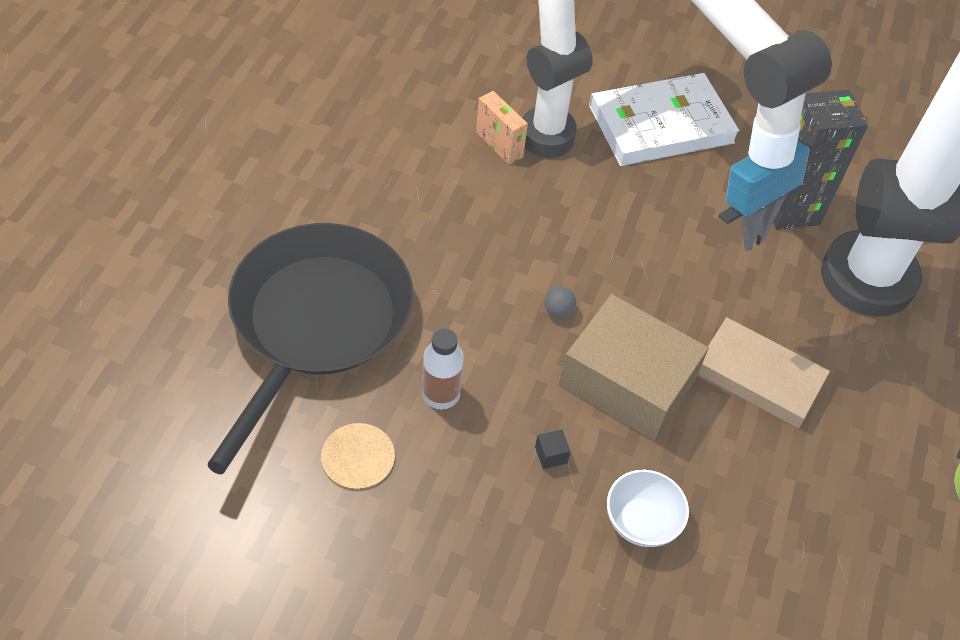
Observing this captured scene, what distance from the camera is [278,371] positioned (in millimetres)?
1400

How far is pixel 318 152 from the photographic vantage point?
1677 mm

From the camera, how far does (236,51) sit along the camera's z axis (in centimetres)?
179.0

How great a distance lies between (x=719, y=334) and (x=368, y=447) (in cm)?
48.7

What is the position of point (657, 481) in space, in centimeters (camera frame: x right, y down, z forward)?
(21.5, 19.6, 137.2)

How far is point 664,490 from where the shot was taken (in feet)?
4.501

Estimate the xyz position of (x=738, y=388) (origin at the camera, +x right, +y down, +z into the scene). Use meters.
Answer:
(0.335, 0.089, 1.467)

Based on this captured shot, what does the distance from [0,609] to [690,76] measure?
4.046 ft

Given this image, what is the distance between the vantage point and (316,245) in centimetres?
155.3

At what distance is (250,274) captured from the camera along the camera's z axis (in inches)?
59.34

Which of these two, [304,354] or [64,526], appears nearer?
[64,526]

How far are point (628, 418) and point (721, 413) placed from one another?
0.422 feet

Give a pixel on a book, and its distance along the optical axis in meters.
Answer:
[662,119], 1.725 meters

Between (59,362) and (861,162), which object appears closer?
(59,362)

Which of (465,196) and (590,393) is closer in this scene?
(590,393)

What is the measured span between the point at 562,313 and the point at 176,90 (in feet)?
2.315

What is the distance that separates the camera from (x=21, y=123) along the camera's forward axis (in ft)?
5.487

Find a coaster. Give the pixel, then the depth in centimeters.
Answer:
(357, 456), 138.8 centimeters

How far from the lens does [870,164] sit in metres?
1.474
